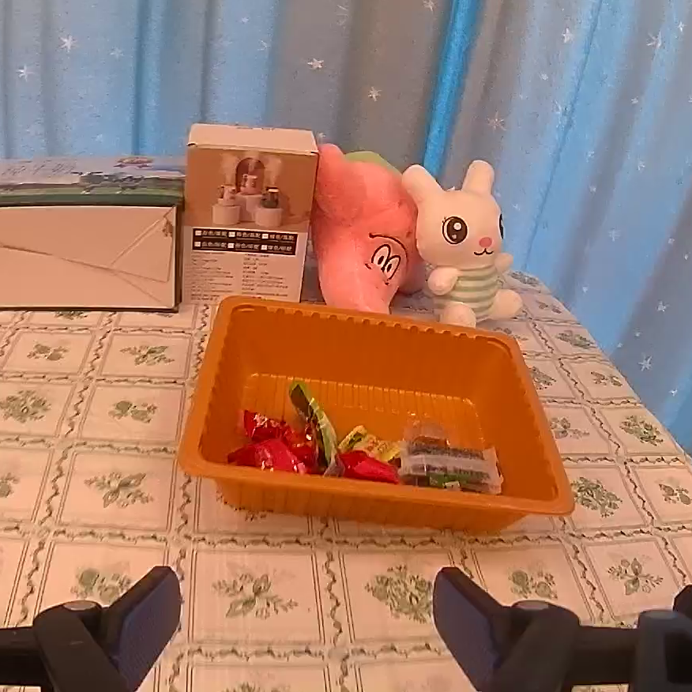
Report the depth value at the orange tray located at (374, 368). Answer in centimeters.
54.3 cm
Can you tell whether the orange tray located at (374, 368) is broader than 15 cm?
yes
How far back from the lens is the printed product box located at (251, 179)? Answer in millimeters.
559 mm
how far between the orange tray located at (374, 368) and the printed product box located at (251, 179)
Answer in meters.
0.231 m
